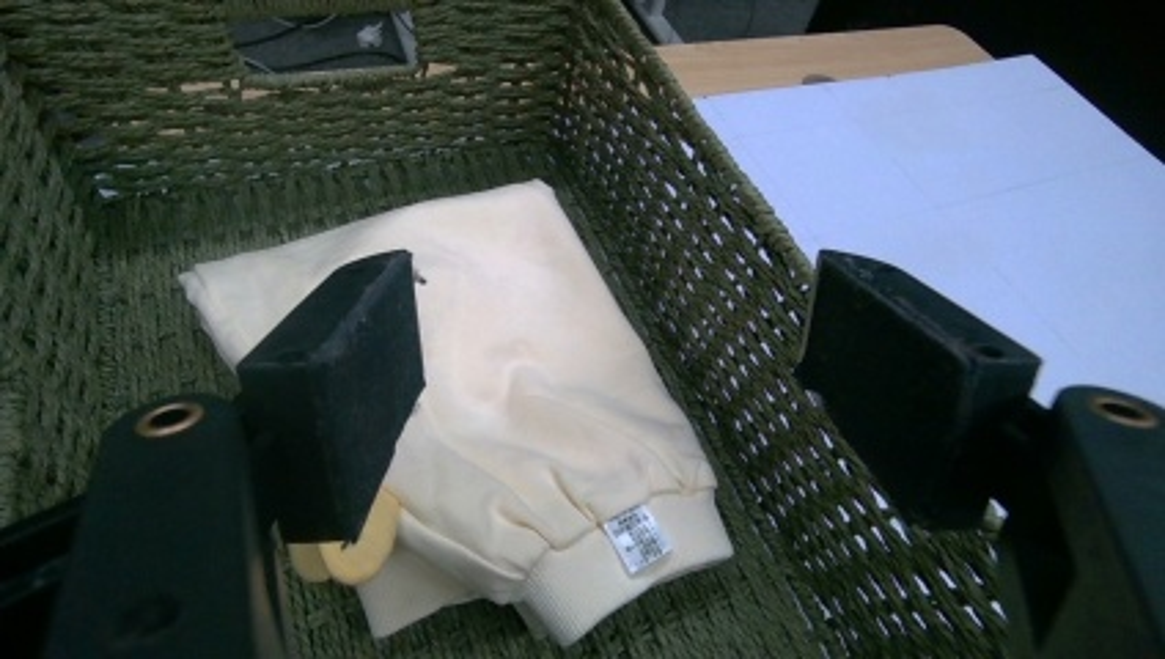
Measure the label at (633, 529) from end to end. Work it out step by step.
Physical span ≈ 2.0 cm
Edge pixels: (625, 512), (650, 563)
Span in the image = √((650 − 625)² + (563 − 512)²) = 57 px
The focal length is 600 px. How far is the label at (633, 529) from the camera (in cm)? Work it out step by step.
Distance from the camera = focal length × physical span / span in the image = 600 × 2.0 / 57 = 21.1 cm
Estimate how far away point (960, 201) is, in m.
0.44
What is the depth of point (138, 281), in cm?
28.2
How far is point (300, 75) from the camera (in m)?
0.29
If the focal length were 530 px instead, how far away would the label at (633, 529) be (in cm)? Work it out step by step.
Distance from the camera = focal length × physical span / span in the image = 530 × 2.0 / 57 = 18.6 cm
